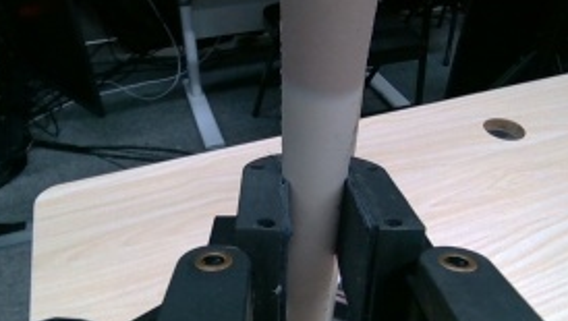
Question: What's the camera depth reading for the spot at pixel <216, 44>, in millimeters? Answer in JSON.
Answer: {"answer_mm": 2035}

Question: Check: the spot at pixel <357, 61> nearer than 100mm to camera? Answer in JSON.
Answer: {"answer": true}

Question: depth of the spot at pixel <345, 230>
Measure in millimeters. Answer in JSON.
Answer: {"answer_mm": 95}

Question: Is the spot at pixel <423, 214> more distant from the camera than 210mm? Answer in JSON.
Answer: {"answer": true}

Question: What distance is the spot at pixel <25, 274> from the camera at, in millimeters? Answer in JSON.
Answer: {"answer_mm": 1135}

